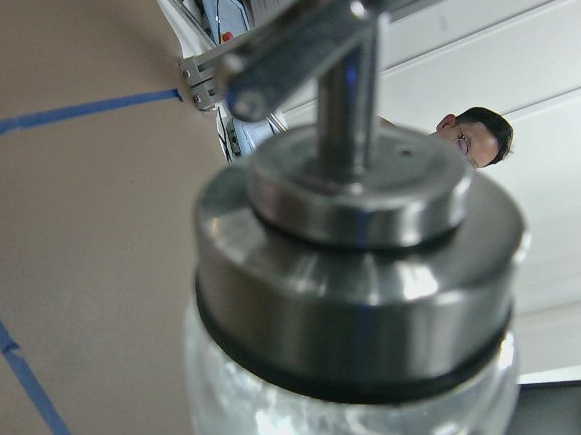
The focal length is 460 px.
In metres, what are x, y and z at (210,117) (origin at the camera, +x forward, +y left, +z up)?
(0.624, 0.109, 0.136)

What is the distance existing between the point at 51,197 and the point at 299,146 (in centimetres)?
21.8

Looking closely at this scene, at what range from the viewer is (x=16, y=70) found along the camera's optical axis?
347 millimetres

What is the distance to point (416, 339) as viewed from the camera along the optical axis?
7.43 inches

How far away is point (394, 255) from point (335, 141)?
0.06 metres

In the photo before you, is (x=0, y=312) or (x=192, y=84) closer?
(x=0, y=312)

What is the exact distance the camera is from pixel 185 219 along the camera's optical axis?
1.632 feet

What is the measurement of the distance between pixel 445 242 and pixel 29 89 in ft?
1.08

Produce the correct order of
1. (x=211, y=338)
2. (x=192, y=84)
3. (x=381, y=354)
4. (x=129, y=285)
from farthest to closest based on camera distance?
(x=192, y=84) → (x=129, y=285) → (x=211, y=338) → (x=381, y=354)

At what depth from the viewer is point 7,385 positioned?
0.27m

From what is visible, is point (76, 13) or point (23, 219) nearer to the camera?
point (23, 219)

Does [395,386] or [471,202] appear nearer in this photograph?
[395,386]

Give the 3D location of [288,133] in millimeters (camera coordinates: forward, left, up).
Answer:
(242, 1, 44)

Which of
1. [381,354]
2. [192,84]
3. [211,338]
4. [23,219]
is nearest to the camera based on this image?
[381,354]

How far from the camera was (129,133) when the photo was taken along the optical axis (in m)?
0.45

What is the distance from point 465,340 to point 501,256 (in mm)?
42

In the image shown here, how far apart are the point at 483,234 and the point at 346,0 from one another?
12.3cm

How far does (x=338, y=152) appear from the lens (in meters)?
0.20

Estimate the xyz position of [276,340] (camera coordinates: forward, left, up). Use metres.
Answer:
(0.190, 0.006, -0.050)

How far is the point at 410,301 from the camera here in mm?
180

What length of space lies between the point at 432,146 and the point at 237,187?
101mm

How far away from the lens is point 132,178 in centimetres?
43.6

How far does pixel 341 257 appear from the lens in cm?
18.9
